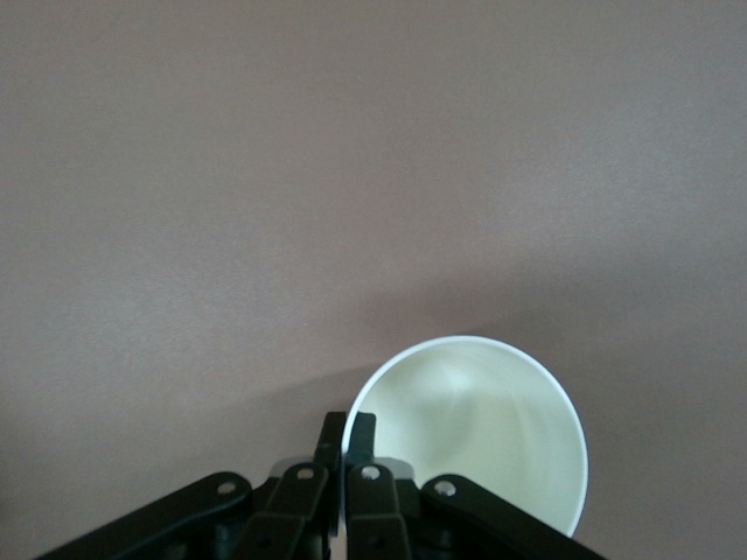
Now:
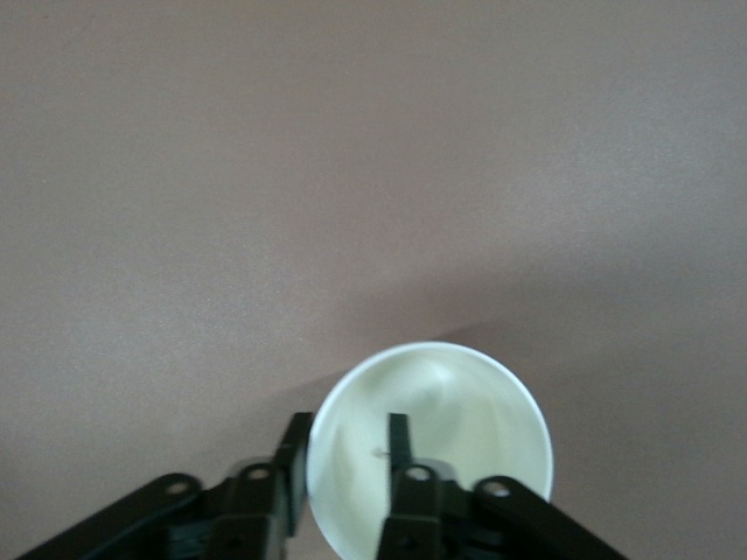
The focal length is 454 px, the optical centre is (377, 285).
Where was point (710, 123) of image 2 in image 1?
[690, 142]
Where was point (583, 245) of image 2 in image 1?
[568, 249]
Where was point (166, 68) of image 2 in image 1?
[188, 65]
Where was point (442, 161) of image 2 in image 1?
[443, 165]
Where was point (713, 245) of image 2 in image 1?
[687, 254]
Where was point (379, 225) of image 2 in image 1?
[383, 222]
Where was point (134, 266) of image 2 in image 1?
[152, 250]
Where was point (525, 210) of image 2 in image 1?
[518, 214]
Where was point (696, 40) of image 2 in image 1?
[681, 65]
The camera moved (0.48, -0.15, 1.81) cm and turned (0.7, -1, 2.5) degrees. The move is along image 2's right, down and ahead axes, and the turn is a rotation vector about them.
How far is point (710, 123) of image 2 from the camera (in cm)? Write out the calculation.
In image 1: (690, 142)
Lens distortion: small
With the camera's turn undone = (690, 142) rotated by (-0.7, 1, -2.5) degrees = (694, 133)
Disparity in x = 694 - 710 = -16 px
Pixels from centre = 694 - 377 = 317 px
Depth = (focal length * move right - pixels from centre * move ahead) / disparity = (454 * 0.48 - 317 * 1.81) / (-16) = (217.92 - 573.77) / (-16) = -355.85 / (-16) = 22.2 cm
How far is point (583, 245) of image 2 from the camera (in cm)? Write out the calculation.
In image 1: (568, 249)
Lens distortion: small
With the camera's turn undone = (568, 249) rotated by (-0.7, 1, -2.5) degrees = (576, 246)
Disparity in x = 576 - 583 = -7 px, too small to triangulate
Depth by eye ~ 22.6 cm
